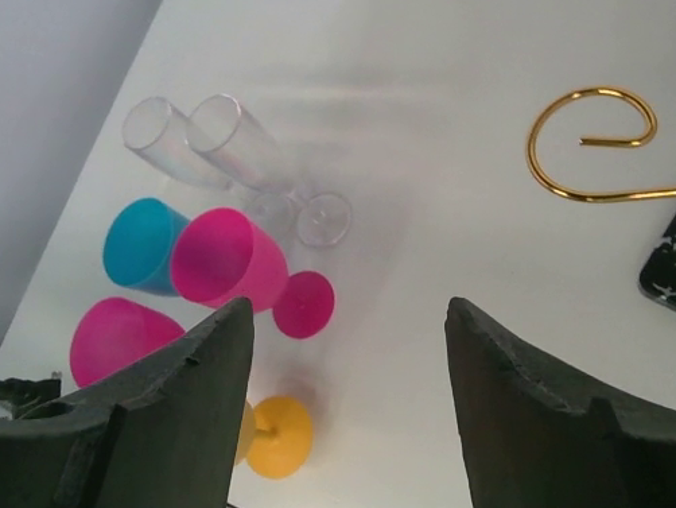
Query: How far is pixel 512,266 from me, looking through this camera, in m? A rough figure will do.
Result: About 0.50 m.
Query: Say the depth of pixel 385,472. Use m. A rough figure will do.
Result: It's 0.48 m away.
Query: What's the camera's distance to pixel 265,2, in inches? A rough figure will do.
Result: The camera is 30 in from pixel 265,2.
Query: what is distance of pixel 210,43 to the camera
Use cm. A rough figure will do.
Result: Close to 79 cm.
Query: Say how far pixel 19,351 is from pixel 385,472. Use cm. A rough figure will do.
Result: 55 cm or so.
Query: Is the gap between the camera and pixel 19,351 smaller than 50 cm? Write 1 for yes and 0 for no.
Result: 0
